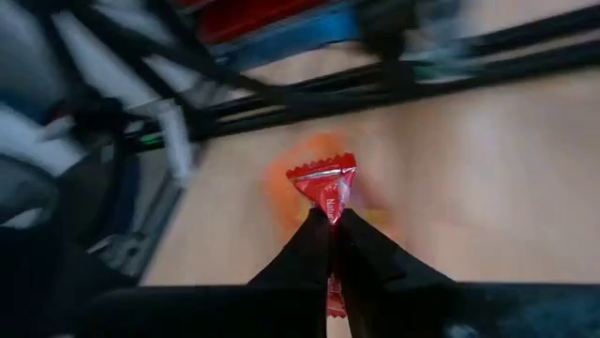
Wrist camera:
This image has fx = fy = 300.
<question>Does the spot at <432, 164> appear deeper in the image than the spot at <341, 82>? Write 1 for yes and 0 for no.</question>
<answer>0</answer>
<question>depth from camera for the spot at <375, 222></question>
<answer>12.6 inches</answer>
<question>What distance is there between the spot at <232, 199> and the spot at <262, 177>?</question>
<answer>2.1 inches</answer>
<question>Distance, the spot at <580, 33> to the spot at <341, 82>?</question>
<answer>10.5 inches</answer>
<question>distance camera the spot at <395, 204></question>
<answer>12.6 inches</answer>
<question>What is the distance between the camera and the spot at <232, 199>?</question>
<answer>17.6 inches</answer>
